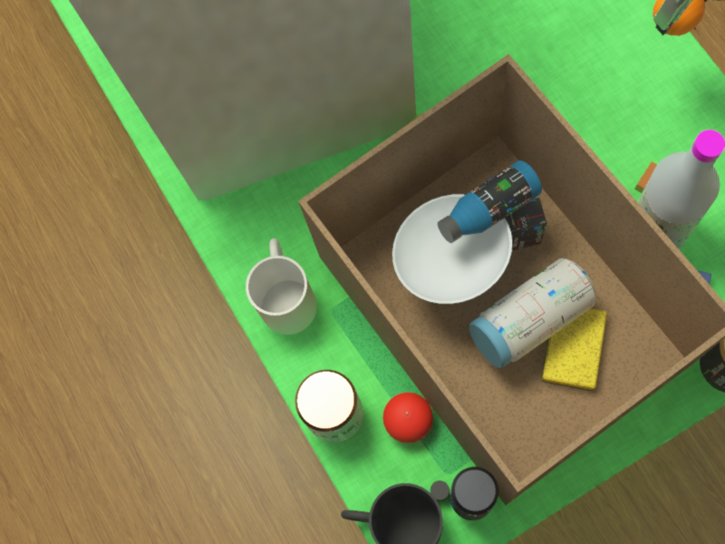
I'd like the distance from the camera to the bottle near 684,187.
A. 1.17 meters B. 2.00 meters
A.

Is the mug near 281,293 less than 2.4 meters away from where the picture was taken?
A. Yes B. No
A.

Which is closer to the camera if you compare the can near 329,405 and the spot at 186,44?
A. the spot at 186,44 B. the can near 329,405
A.

